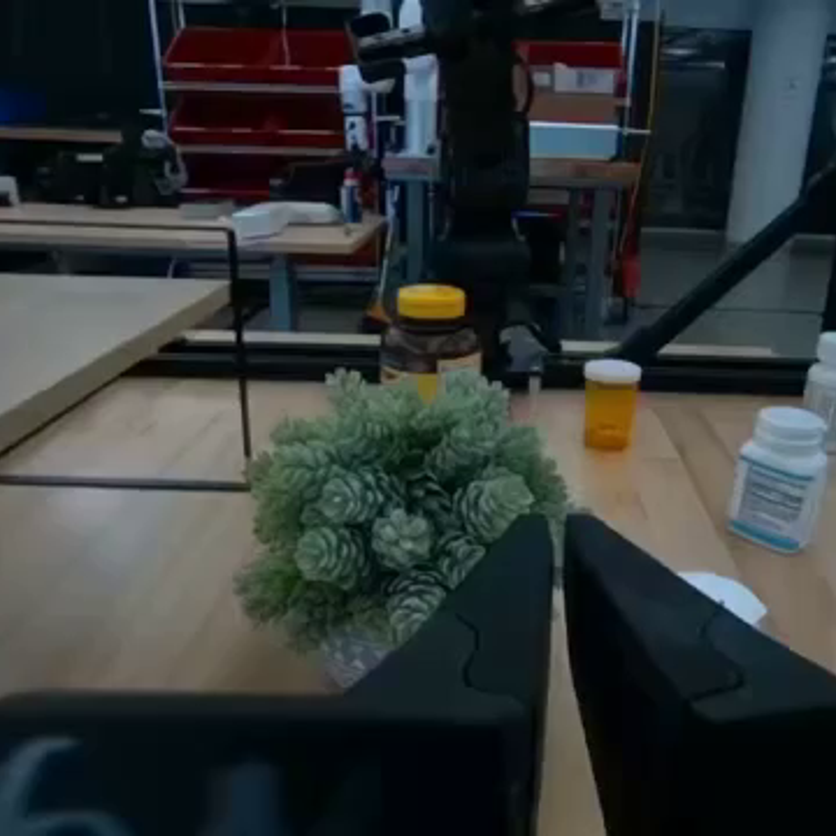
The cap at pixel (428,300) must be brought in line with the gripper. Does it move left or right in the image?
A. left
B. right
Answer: B. right
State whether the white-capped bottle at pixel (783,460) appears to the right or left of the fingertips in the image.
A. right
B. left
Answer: A. right
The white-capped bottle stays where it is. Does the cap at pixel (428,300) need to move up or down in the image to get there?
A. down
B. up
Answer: A. down
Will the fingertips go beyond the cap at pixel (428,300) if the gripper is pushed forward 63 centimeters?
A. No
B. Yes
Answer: B. Yes
